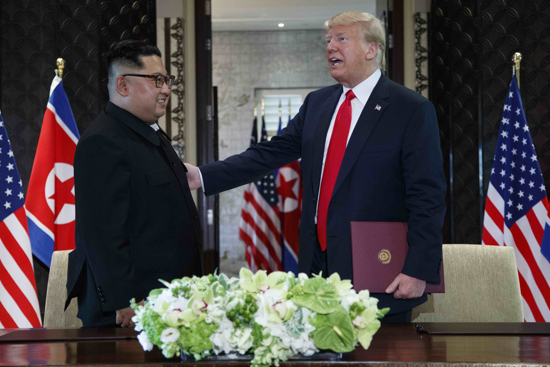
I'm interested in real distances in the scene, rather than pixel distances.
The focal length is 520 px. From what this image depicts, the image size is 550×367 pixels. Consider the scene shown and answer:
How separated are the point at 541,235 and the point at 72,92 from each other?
3152mm

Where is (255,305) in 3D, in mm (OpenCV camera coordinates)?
(-38, 240, 1026)

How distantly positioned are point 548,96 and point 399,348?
2.55 meters

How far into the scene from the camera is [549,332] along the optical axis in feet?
4.54

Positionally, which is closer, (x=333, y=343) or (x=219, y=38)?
(x=333, y=343)

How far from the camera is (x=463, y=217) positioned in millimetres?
3546

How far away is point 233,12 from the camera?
23.3 feet

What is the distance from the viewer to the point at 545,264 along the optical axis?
117 inches

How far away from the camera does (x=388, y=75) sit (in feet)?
13.8

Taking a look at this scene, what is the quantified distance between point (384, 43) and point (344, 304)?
130cm

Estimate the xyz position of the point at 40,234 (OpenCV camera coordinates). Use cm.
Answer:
(-141, 31, 313)

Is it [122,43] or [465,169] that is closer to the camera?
[122,43]

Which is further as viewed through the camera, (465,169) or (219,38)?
(219,38)

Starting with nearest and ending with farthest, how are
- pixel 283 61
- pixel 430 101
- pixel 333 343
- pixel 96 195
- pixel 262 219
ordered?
pixel 333 343
pixel 96 195
pixel 430 101
pixel 262 219
pixel 283 61

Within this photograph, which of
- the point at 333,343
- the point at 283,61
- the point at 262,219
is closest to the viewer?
the point at 333,343

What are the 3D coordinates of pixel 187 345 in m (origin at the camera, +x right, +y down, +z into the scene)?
(-0.17, 0.32, 1.04)

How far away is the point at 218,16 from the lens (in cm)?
723

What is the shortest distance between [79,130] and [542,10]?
3102 mm

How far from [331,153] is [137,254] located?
30.1 inches

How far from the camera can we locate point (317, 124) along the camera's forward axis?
78.4 inches

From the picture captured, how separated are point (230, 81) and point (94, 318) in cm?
639

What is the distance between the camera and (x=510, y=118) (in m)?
3.15

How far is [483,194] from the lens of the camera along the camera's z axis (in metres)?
3.42
